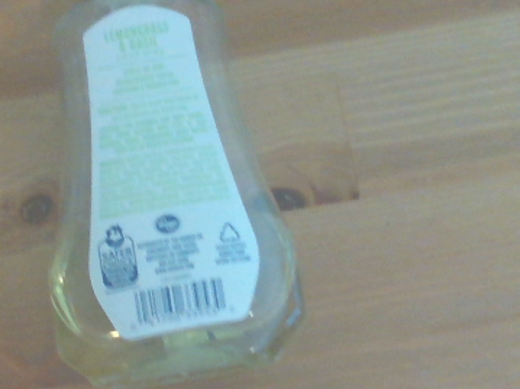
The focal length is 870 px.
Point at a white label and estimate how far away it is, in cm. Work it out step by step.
Location: (173, 236)
Edges: (127, 7), (186, 329)
Span in pixels = sqrt((186 - 127)**2 + (329 - 7)**2) = 327 px
True span ~ 10.6 cm
Distance = focal length * true span / span in pixels = 870 * 10.6 / 327 = 28.2 cm
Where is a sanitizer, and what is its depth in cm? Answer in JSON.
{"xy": [175, 287], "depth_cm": 25.5}
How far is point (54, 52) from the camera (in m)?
0.308
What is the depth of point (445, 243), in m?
0.290
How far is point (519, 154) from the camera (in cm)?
29.7
